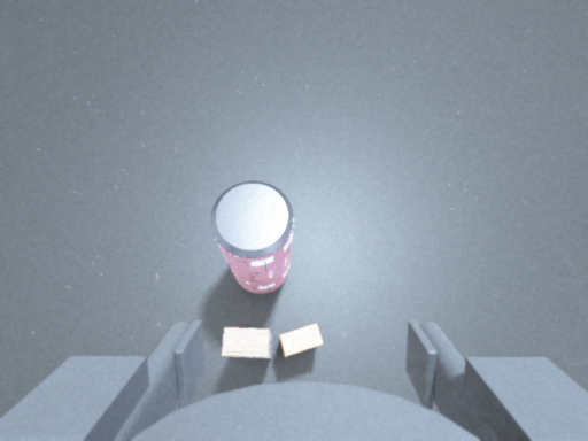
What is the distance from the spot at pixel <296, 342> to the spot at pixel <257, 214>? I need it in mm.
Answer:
113
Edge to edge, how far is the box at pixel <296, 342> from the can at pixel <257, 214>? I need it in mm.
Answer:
43
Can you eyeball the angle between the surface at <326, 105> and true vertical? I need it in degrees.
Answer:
90
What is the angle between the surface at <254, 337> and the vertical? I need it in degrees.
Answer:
90
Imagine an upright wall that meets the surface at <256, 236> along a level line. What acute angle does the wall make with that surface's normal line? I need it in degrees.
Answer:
0
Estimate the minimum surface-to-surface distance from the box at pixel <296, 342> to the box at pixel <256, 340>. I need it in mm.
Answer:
7
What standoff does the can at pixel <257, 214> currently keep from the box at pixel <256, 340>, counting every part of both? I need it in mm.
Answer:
39
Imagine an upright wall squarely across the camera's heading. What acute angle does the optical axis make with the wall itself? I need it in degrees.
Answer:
21
